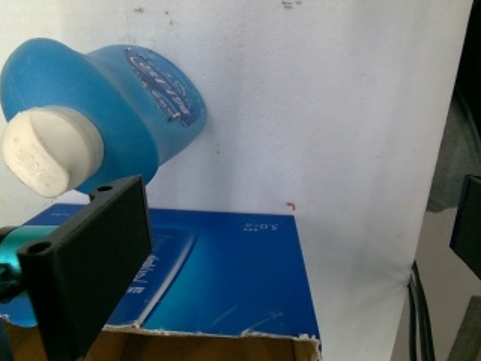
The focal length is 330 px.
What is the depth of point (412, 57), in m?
0.30
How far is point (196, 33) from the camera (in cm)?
28.3
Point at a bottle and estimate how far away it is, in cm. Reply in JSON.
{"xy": [104, 109], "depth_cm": 14.1}
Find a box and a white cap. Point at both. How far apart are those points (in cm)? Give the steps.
Box: at (215, 304), depth ≈ 21.0 cm
White cap: at (51, 139), depth ≈ 11.5 cm
Difference across the image ≈ 10.3 cm
Depth difference = 21.0 - 11.5 = 9.5 cm
Total distance = sqrt(difference across the image^2 + depth difference^2) = sqrt(10.3^2 + 9.5^2) = 14.0 cm
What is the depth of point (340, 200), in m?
0.34
